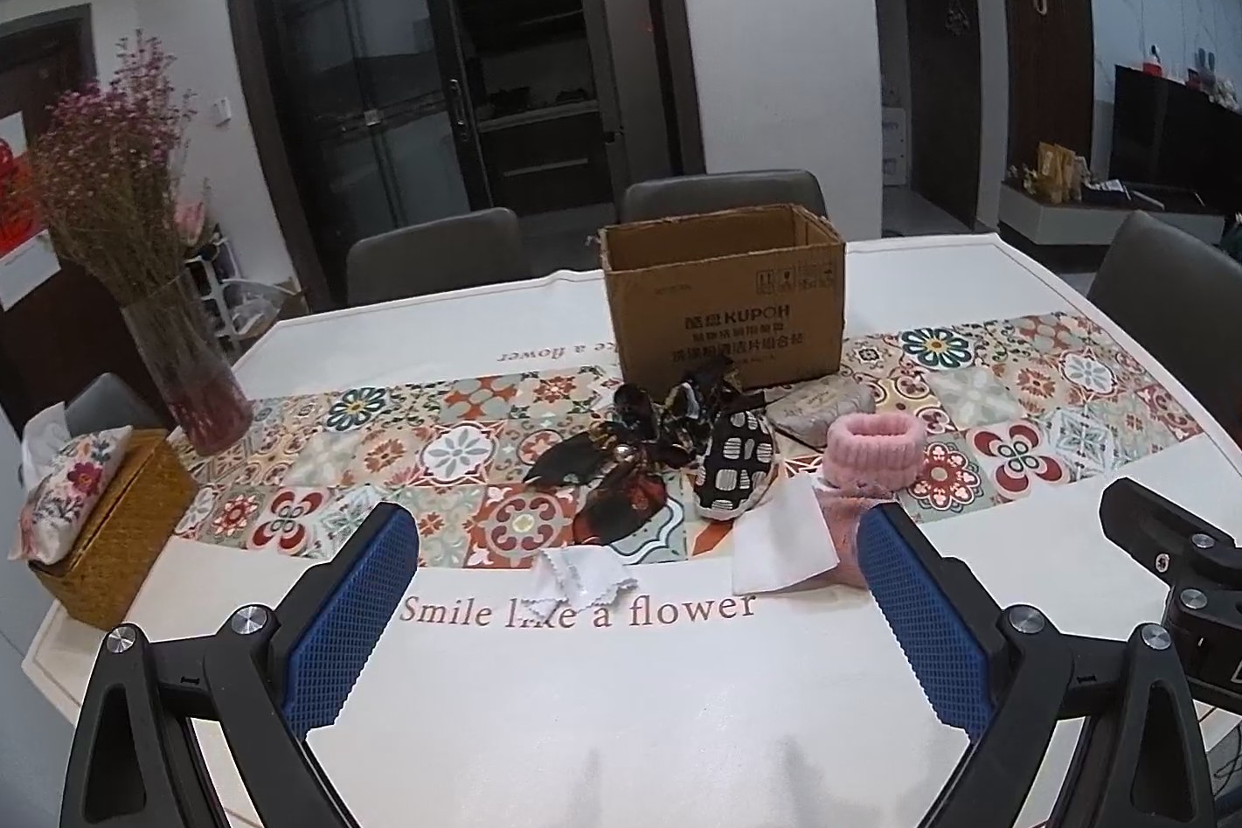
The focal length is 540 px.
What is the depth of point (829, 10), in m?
1.303
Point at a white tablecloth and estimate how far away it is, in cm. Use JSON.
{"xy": [644, 722], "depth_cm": 27.9}
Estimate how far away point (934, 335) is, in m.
0.591
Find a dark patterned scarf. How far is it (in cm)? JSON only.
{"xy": [622, 473], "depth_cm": 45.1}
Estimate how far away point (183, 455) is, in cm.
58.3
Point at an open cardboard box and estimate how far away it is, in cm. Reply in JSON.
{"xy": [723, 294], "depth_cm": 49.1}
